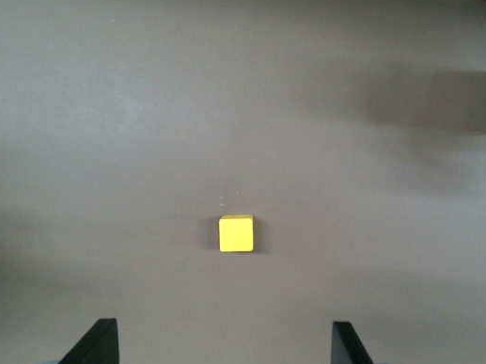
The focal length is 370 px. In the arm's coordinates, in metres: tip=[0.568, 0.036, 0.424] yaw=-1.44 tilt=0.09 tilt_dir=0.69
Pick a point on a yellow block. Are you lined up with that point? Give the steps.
Yellow block: pixel (236, 229)
Spot straight below the gripper: (256, 224)
Gap right in the image ~ -0.028 m
Gap up in the image ~ -0.001 m
Image right, in the arm's axes = (cos(yaw), sin(yaw)) = (cos(-1.44), sin(-1.44)) = (0.130, -0.991)
Image up, in the arm's axes = (-sin(yaw), cos(yaw)) = (0.991, 0.130)
Move = gap right * image right + gap up * image up = -0.028 * (0.130, -0.991) + (-0.001) * (0.991, 0.130) = (-0.005, 0.028) m
Goal = tip + move = (0.568, 0.036) + (-0.005, 0.028) = (0.563, 0.064) m
Distance to move = sqrt((-0.005)**2 + 0.028**2) = 0.028 m
Lined up (within 0.02 m)? 0.028 >= 0.02, so no
